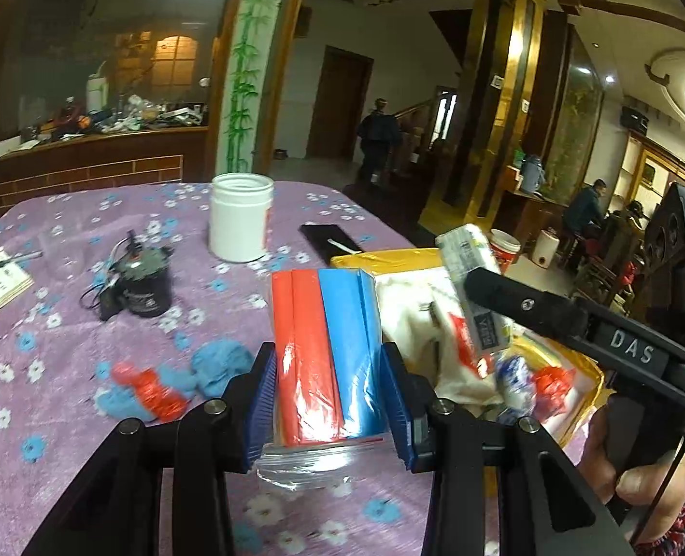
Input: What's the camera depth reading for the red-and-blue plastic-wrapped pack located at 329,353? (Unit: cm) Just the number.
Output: 11.4
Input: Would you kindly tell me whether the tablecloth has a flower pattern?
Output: Yes, the tablecloth has a flower pattern.
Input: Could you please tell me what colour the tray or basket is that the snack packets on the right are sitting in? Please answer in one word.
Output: Yellow
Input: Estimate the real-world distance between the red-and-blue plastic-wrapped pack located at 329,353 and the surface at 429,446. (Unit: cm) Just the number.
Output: 5.7
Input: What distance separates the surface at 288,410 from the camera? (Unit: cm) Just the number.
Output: 10.0
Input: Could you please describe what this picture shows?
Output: A black gripper holds a clear-wrapped pack of red and blue strips above a purple flowered tablecloth with a white jar, a dark device and a container of packets on it, while people are visible in the room behind.
